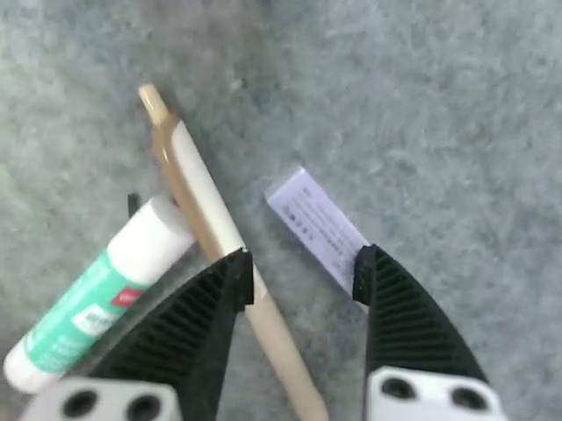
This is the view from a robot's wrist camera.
In this image, the depth of the surface at x=18, y=362 is roughly 14.5 cm.
The surface at x=550, y=79 and the surface at x=20, y=255 sit about 17.3 cm from each other.
The scene depth at the surface at x=205, y=365 is 9.1 cm.
Along the camera's viewing axis, the surface at x=232, y=74 is 11.5 cm out.
From the look of it, the surface at x=427, y=221 is 12.6 cm from the camera.
From the look of it, the surface at x=550, y=79 is 11.4 cm from the camera.
The vector from the surface at x=18, y=362 to the surface at x=427, y=221 has a length of 15.2 cm.
